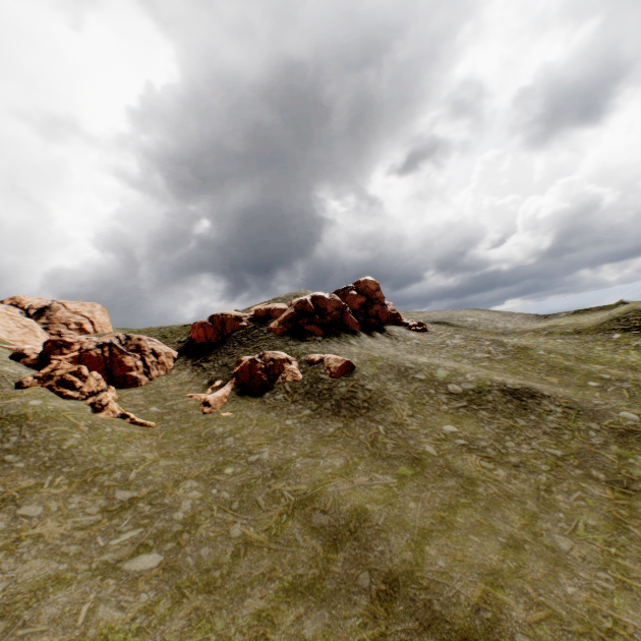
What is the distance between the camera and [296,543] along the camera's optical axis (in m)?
15.7

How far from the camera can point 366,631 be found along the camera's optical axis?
12.0 metres

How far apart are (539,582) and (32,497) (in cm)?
2425

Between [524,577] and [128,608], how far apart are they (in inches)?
628

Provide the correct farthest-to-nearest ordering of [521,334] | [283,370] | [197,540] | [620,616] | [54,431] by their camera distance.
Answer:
[521,334] → [283,370] → [54,431] → [197,540] → [620,616]

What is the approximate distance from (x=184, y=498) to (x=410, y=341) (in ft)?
111

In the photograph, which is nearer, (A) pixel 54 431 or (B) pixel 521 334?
(A) pixel 54 431

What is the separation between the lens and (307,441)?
23.9 metres

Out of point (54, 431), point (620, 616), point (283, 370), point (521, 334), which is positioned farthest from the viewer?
point (521, 334)

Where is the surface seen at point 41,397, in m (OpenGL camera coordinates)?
(-21.18, -5.87, -24.64)

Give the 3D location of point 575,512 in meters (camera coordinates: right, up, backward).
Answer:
(13.83, -10.44, -17.59)

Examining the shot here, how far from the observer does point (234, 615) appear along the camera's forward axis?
12698 millimetres

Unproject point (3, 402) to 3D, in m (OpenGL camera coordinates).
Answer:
(-22.39, -5.82, -22.96)

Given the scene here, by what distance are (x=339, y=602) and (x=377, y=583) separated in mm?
1772

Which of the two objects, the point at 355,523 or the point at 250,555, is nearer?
the point at 250,555

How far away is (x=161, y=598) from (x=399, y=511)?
11.5 meters

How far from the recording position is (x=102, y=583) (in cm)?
1344

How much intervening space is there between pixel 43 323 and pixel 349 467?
63857mm

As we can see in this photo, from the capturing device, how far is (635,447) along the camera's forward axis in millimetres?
22492

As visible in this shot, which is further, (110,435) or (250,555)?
(110,435)

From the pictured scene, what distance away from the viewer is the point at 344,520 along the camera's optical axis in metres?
16.6

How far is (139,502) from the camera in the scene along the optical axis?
704 inches

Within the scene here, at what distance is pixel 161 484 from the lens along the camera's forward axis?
1927 centimetres
